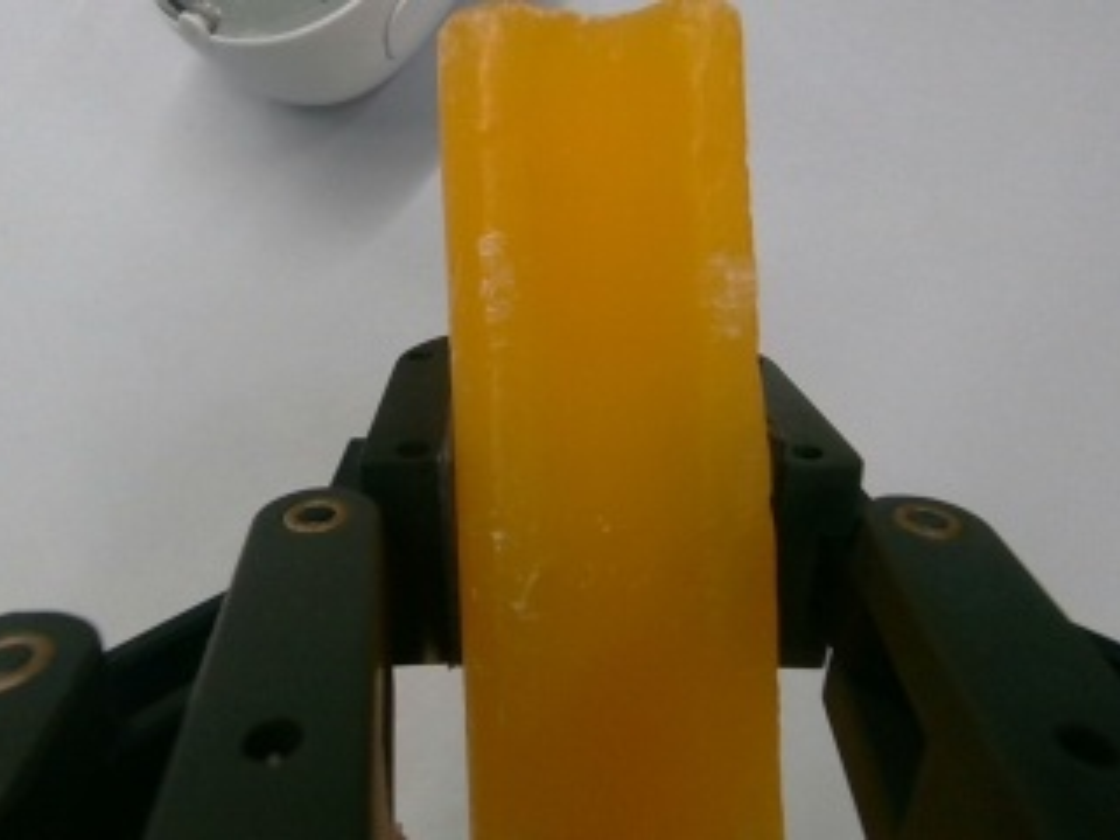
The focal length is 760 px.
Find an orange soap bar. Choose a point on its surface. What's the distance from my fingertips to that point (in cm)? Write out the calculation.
Where the fingertips would meet: pixel (562, 387), depth ≈ 10.8 cm
Orange soap bar: pixel (614, 470), depth ≈ 7.8 cm
Forward = object depth − fingertip depth = 7.8 − 10.8 = -3.0 cm
Right of the fingertips ≈ 0.4 cm
Down from the fingertips ≈ 1.0 cm
Total distance = √(forward² + right² + down²) = √((-3.0)² + 0.4² + 1.0²) = 3.2 cm
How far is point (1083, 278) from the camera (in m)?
0.222
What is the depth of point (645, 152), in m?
0.080
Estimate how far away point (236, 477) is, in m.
0.216
